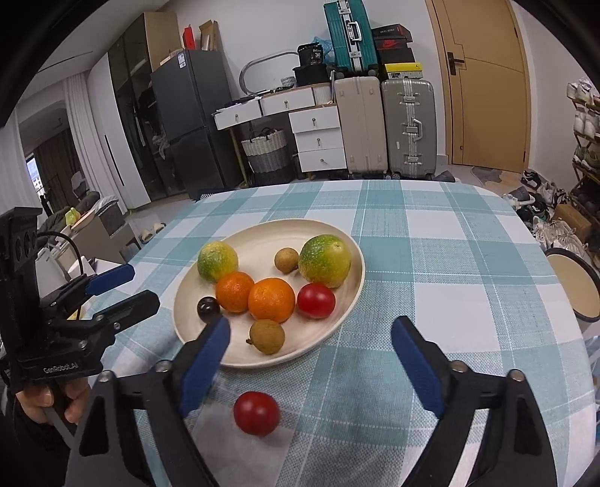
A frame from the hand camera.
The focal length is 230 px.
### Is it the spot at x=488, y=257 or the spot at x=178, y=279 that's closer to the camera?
spot at x=488, y=257

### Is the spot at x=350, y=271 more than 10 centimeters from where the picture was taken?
Yes

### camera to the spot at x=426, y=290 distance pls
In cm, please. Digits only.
21.9

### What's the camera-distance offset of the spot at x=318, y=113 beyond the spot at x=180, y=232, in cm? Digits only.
108.2

